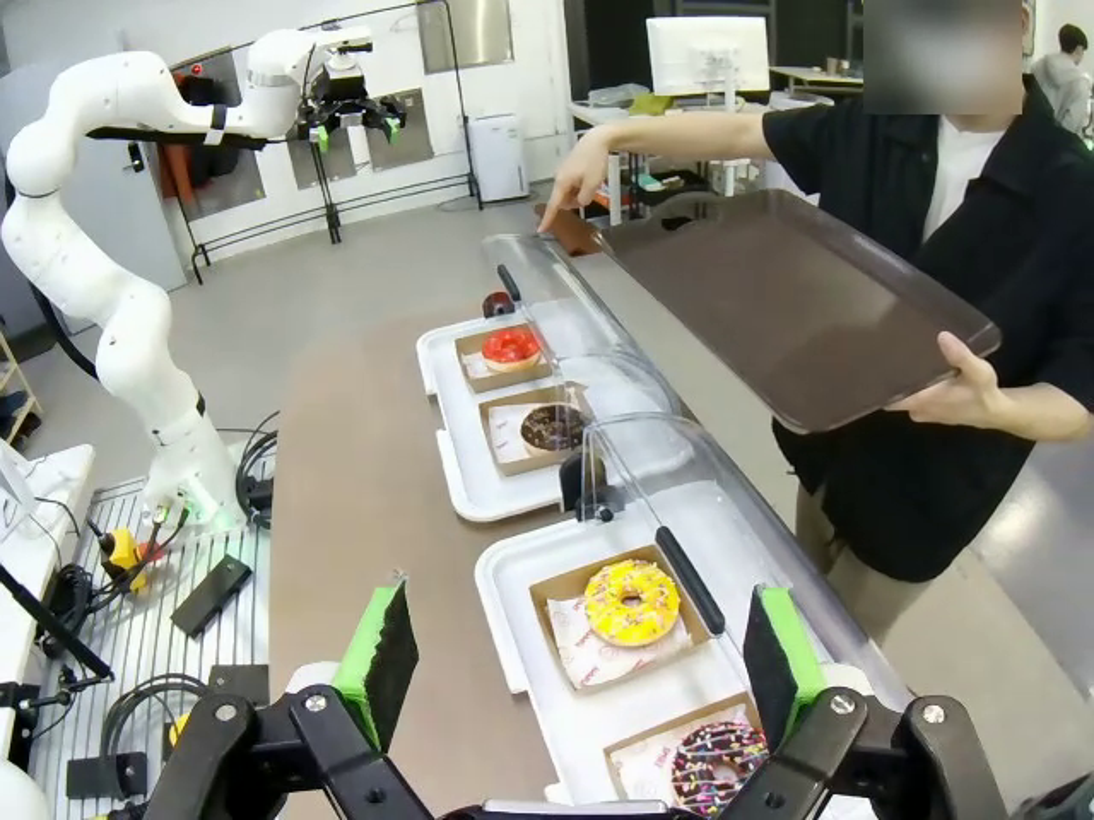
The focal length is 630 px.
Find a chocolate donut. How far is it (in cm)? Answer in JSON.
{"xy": [552, 427], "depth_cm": 79.7}
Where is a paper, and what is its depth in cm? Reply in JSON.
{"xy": [594, 661], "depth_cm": 56.5}
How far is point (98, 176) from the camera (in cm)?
313.8
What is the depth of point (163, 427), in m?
0.850
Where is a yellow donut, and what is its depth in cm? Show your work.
Pixel: (633, 602)
Endpoints: (585, 603), (679, 603)
Size in pixels = 679 - 585 = 94 px
Physical size ~ 9.2 cm
Depth = focal length * physical size / size in pixels = 630 * 9.2 / 94 = 61.7 cm
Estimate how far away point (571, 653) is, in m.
0.574
